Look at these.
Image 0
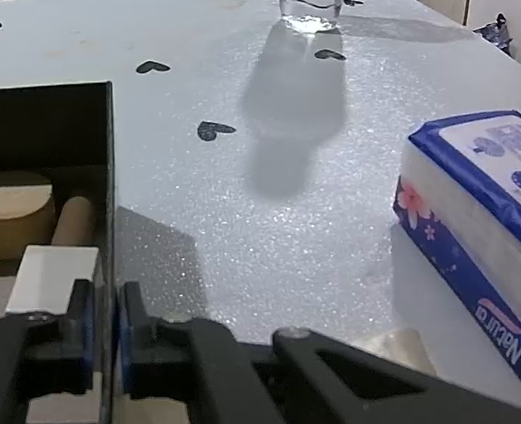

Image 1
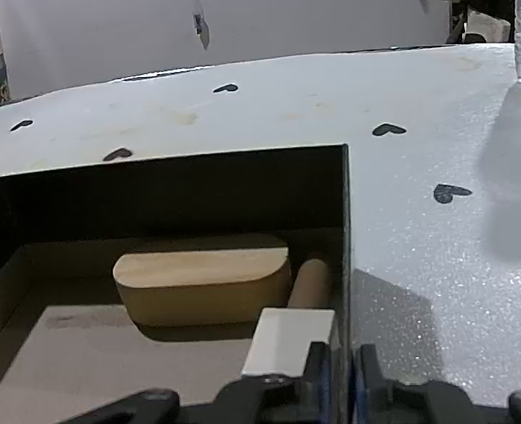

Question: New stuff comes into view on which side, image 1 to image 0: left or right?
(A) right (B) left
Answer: A

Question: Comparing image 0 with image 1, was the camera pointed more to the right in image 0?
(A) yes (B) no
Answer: A

